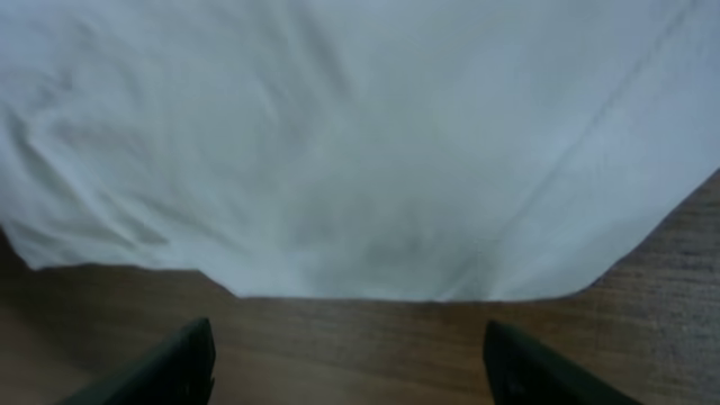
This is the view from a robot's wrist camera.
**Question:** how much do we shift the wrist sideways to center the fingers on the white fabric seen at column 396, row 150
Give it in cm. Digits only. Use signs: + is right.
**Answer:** 1.2

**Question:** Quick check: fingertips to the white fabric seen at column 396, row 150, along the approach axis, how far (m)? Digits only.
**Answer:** 0.033

